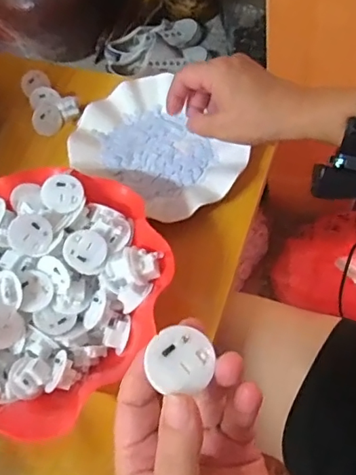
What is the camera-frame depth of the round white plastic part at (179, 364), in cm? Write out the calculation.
Opposite edges: (143, 360), (215, 359)
Real size across the line of sight ≈ 3.5 cm
Size in pixels = √((215 − 143)² + (360 − 359)²) = 72 px
Focal length ≈ 500 px
Distance = focal length × real size / size in pixels = 500 × 3.5 / 72 = 24.3 cm
